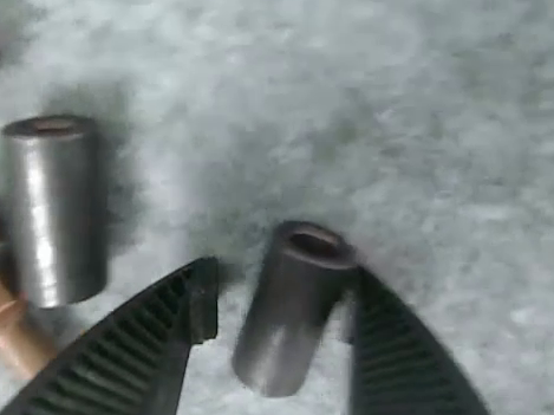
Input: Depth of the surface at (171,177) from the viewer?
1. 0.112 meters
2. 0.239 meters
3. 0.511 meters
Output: 1
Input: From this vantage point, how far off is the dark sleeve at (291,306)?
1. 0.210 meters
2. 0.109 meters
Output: 2
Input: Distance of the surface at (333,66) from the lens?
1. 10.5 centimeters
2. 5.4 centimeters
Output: 1
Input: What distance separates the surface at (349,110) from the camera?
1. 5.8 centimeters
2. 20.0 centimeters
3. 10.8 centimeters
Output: 3
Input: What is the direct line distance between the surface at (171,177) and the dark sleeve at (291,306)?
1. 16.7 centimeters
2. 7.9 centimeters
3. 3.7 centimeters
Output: 3
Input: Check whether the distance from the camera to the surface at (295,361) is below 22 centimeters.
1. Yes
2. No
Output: 1
